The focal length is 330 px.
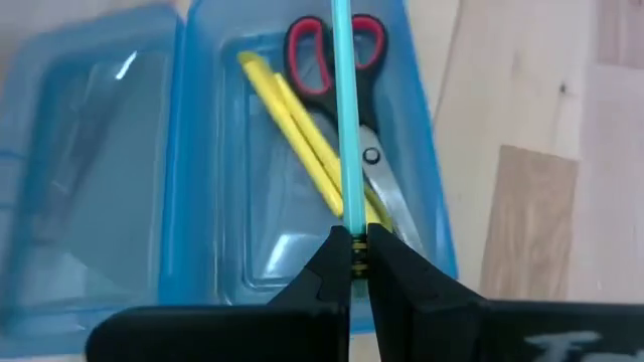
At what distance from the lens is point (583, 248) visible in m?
0.186

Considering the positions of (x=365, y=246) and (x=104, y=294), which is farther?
(x=104, y=294)

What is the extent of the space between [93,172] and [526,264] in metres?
0.291

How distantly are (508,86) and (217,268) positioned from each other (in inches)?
8.83

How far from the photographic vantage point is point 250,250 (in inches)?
8.01

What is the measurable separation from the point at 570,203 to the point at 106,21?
34.9 cm

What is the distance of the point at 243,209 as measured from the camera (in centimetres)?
21.2

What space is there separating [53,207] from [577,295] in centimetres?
33.7

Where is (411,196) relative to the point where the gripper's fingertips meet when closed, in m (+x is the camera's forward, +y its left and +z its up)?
(0.094, -0.043, 0.011)

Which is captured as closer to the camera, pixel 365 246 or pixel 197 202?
pixel 365 246

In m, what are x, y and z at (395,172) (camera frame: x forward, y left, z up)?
(0.210, -0.045, 0.008)

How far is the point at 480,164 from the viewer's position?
0.206 metres

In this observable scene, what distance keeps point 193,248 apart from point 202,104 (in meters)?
0.098

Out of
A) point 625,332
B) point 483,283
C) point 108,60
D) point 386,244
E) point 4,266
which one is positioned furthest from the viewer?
point 108,60

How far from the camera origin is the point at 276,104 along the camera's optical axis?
0.219 metres

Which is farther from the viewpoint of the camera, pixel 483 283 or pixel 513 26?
pixel 513 26

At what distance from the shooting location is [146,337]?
1.43 inches

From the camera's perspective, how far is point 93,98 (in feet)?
0.818

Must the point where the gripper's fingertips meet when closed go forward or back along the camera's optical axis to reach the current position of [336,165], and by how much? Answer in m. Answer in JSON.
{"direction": "forward", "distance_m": 0.091}

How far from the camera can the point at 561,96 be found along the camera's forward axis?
8.41 inches

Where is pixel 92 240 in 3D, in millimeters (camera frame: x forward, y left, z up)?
(216, 156, -38)

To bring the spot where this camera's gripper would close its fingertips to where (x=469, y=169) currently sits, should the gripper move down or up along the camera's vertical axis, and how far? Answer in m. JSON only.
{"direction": "up", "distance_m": 0.028}

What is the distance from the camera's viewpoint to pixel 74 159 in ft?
0.771

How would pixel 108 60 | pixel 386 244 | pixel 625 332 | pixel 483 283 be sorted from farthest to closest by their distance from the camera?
pixel 108 60
pixel 483 283
pixel 386 244
pixel 625 332

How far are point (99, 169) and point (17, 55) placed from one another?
13.4cm

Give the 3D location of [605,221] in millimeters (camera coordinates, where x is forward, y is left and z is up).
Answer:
(190, -165, -22)

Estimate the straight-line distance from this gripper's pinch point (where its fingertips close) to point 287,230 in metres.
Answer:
0.102
